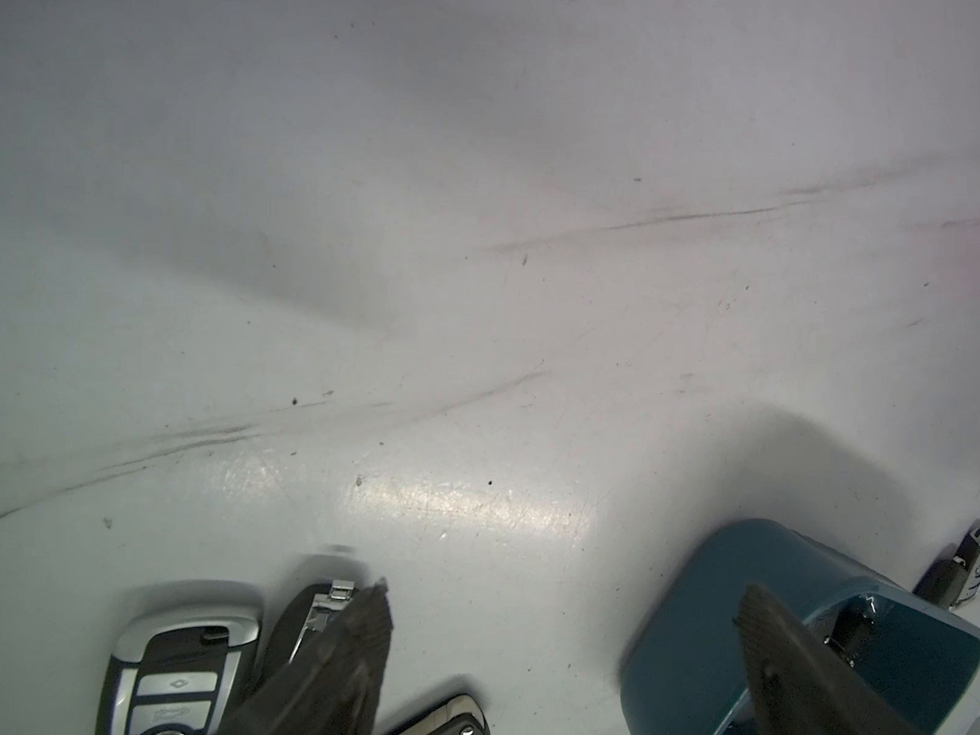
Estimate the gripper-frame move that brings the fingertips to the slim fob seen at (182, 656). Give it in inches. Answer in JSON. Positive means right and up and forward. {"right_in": -4.9, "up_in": -2.3, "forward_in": 0.8}
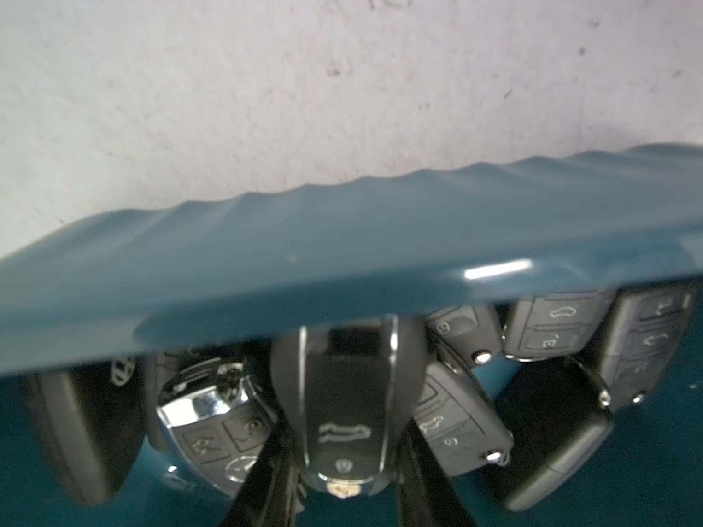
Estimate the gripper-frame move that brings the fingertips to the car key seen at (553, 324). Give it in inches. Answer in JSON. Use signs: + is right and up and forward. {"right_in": 2.5, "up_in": 1.1, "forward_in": 0.4}
